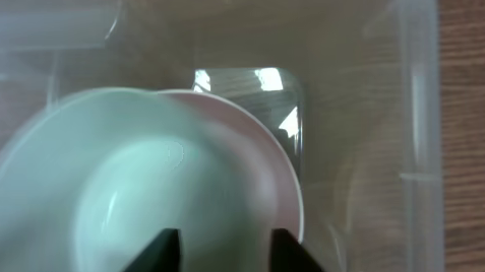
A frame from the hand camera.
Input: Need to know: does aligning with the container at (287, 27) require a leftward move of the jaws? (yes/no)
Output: no
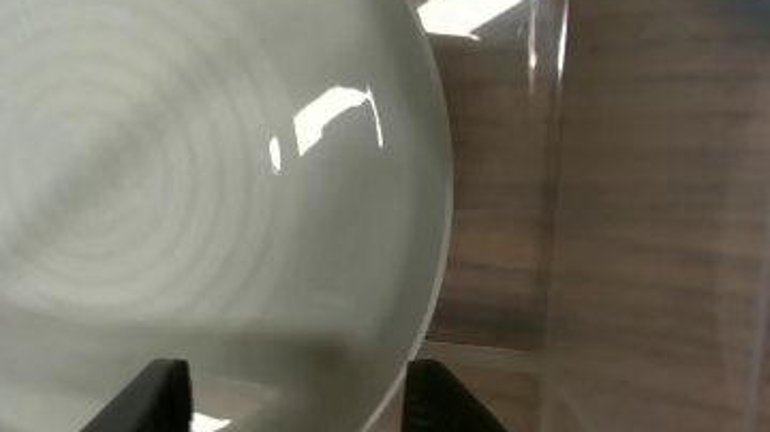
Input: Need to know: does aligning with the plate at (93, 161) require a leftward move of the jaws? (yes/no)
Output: yes
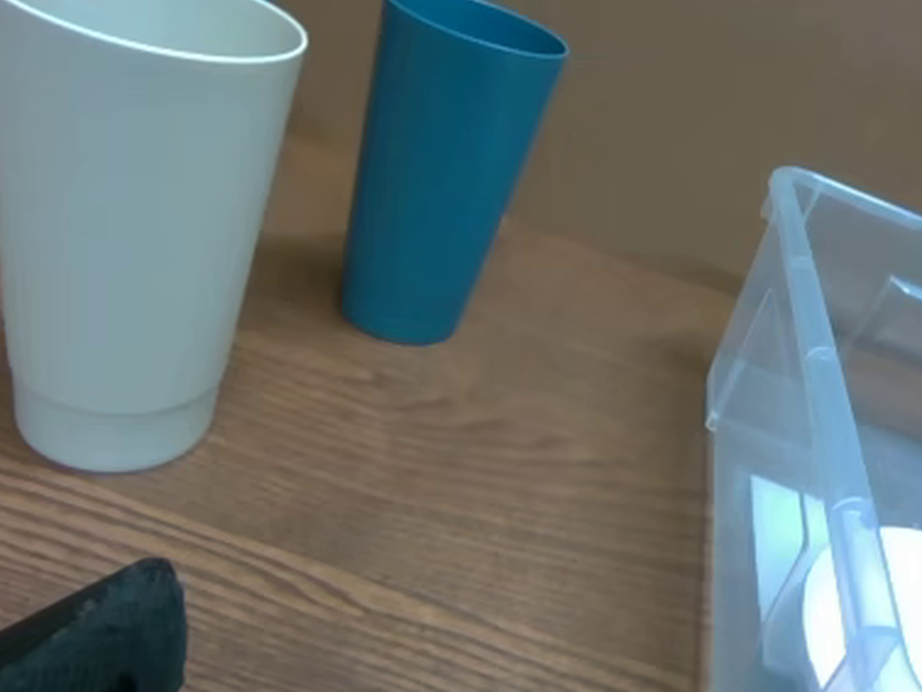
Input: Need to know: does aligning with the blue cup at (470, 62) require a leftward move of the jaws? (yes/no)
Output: yes
